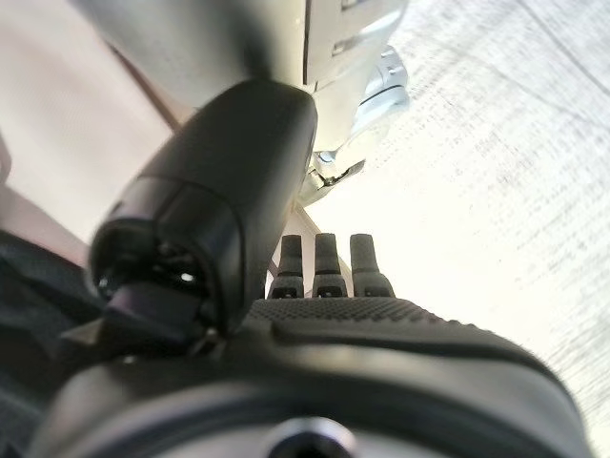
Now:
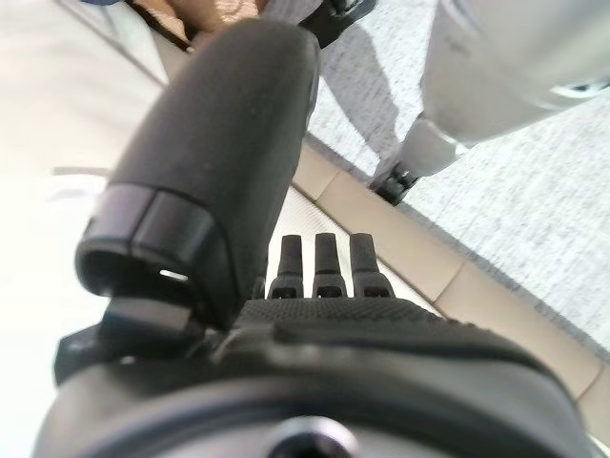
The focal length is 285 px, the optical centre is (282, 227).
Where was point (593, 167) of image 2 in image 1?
[501, 214]
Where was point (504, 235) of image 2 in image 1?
[406, 255]
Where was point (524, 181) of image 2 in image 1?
[437, 211]
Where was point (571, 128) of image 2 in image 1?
[492, 172]
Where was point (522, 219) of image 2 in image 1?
[426, 245]
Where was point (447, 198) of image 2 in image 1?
[366, 209]
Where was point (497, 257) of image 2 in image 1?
[394, 274]
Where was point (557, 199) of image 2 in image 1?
[460, 235]
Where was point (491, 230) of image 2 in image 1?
[396, 248]
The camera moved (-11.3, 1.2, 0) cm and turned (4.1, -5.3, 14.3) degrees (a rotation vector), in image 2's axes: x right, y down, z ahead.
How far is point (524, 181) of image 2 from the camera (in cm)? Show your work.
In image 1: (437, 211)
Lens distortion: small
With the camera's turn undone = (437, 211) rotated by (-4.1, 5.3, -14.3) degrees = (465, 188)
Shift in x = 465 - 524 = -59 px
Pixels from centre = 465 - 282 = 183 px
Depth = (focal length * move right - pixels from centre * move ahead) / shift = (285 * (-11.3) - 183 * 0) / (-59) = (-3220.5 - 0) / (-59) = -3220.5 / (-59) = 54.6 cm
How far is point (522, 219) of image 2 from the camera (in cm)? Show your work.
In image 1: (426, 245)
Lens distortion: small
With the camera's turn undone = (426, 245) rotated by (-4.1, 5.3, -14.3) degrees = (464, 225)
Shift in x = 464 - 522 = -58 px
Pixels from centre = 464 - 282 = 182 px
Depth = (focal length * move right - pixels from centre * move ahead) / shift = (285 * (-11.3) - 182 * 0) / (-58) = (-3220.5 - 0) / (-58) = -3220.5 / (-58) = 55.5 cm
